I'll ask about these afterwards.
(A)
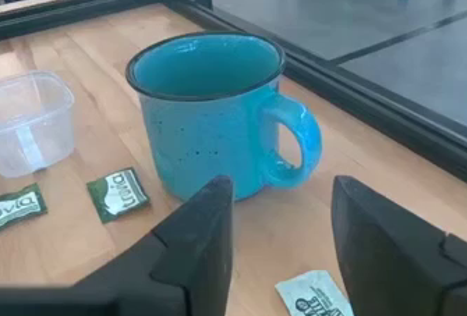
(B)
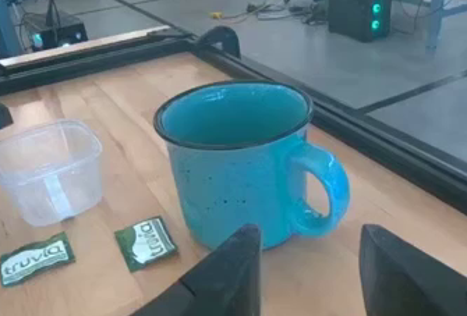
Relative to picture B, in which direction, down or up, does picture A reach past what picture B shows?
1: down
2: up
1
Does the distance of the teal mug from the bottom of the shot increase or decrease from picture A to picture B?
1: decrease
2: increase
1
